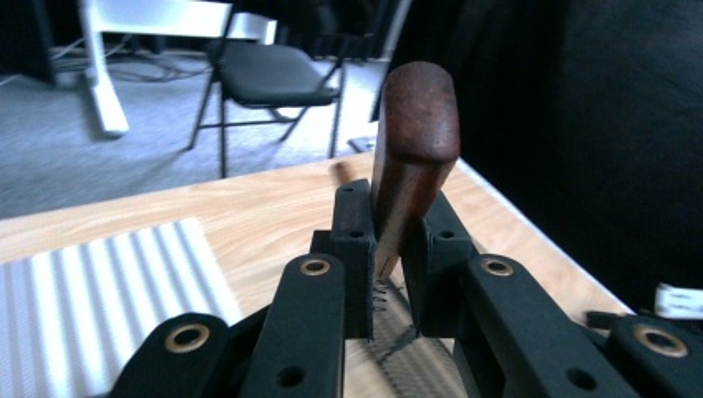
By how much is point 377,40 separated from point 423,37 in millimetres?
1135

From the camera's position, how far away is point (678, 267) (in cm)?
106.9

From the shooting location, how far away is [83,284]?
0.336 meters

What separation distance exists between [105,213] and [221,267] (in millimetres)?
147

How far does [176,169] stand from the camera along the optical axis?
1307mm

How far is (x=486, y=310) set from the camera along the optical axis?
6.2cm

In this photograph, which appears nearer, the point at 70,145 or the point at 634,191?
the point at 634,191

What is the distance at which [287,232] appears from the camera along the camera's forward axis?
1.498 feet

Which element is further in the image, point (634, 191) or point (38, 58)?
point (38, 58)

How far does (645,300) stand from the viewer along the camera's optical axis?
1148 millimetres

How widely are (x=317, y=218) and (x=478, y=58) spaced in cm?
129.1

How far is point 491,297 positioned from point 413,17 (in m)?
1.588

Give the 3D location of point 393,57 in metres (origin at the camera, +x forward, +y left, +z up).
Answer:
(1.566, -0.184, 0.620)

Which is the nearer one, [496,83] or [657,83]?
[657,83]

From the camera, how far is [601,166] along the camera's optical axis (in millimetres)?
1189

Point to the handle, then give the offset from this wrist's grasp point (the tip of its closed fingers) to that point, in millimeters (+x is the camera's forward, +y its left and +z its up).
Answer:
[412, 150], offset (-54, 0, 16)

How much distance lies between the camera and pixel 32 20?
3.891 feet

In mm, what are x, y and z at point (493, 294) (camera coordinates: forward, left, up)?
(63, -25, -17)
